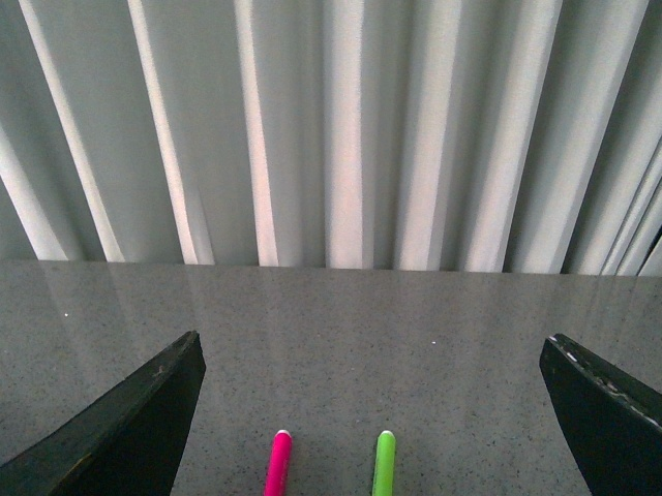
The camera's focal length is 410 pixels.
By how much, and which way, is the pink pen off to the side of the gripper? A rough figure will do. left by 2 inches
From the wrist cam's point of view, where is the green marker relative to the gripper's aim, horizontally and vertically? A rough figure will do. right by 2 inches, down by 10 inches
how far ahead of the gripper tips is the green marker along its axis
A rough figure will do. approximately 6 inches
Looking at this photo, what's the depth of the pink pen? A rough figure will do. approximately 14 inches
